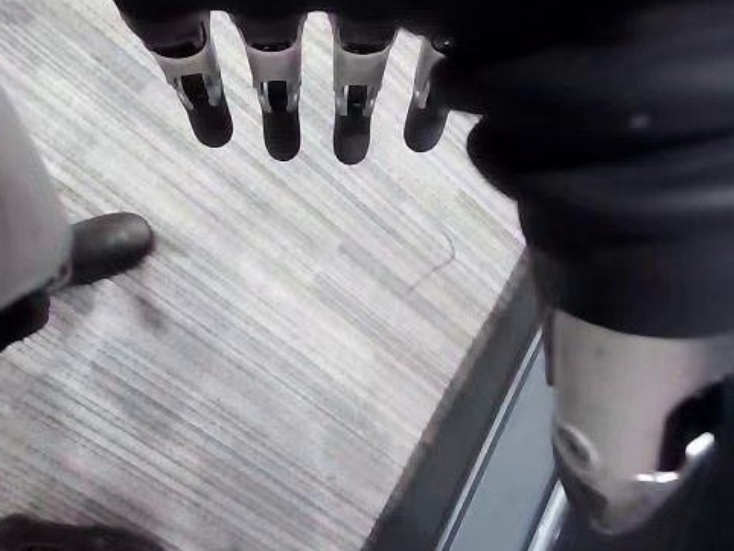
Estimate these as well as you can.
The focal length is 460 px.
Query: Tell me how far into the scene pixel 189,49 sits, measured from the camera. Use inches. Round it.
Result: Pixel 189,49 sits about 5in away.
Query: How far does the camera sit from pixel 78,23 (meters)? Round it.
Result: That's 0.51m.
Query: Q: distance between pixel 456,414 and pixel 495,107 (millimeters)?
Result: Approximately 661mm.
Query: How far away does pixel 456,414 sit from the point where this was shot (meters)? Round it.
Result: 0.68m from the camera.
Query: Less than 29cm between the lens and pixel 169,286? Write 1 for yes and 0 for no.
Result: 0
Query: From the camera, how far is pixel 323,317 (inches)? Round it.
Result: That's 24in.
